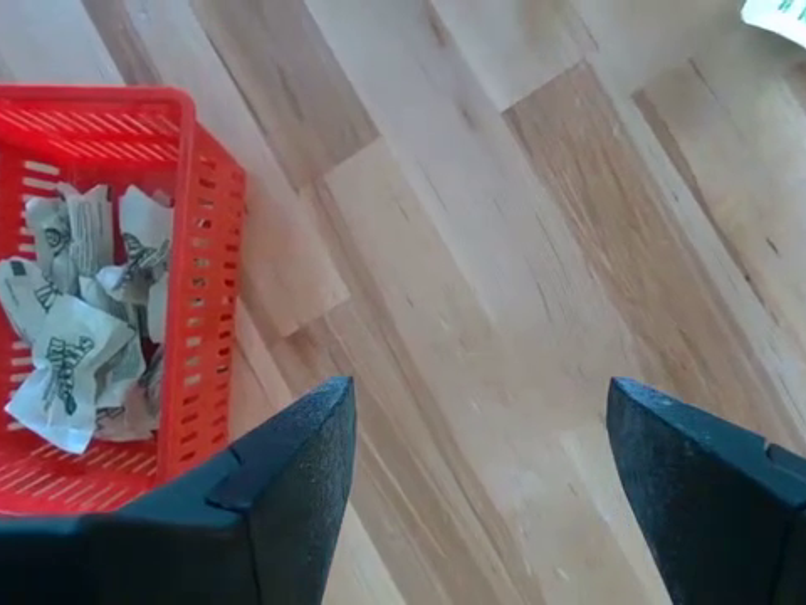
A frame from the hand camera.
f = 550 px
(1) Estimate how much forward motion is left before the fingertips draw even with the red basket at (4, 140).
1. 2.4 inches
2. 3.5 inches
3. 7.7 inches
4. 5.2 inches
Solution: 4
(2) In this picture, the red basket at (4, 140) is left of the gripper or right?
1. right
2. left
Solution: 2
